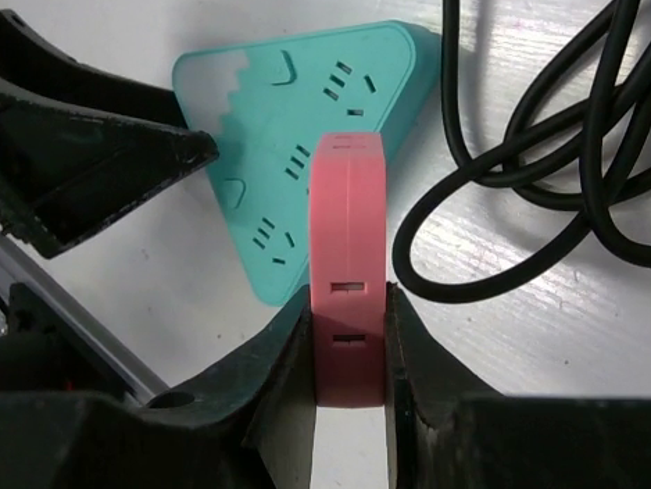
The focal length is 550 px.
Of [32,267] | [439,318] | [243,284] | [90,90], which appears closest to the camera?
[439,318]

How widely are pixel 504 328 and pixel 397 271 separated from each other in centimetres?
6.4

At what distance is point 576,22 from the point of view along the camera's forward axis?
0.640 ft

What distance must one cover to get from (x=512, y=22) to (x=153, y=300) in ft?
1.029

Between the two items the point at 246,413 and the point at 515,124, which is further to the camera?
the point at 515,124

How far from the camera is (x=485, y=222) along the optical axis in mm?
230

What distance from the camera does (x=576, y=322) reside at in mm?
207

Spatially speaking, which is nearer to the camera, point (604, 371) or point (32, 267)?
point (604, 371)

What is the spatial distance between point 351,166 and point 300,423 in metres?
0.057

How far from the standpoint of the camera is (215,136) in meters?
0.276

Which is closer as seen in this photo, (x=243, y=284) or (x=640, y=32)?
(x=640, y=32)

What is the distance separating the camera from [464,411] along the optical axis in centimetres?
3.4

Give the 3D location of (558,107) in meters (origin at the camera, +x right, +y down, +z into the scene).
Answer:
(0.090, -0.053, 0.203)

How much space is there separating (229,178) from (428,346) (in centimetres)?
19.9

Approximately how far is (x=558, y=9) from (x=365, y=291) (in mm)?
150

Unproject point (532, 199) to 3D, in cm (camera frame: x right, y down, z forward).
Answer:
(8.0, -1.8, 20.5)

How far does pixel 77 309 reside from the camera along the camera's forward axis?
49.6 cm

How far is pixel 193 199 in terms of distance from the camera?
36.7 cm

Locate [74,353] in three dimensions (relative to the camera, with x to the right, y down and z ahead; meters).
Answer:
(-0.214, 0.093, 0.484)

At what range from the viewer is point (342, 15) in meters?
0.269

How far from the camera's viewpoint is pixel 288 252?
0.268 metres

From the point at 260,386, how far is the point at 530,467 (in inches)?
2.24

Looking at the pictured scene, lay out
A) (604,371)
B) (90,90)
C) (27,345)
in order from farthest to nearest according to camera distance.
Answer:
1. (27,345)
2. (90,90)
3. (604,371)
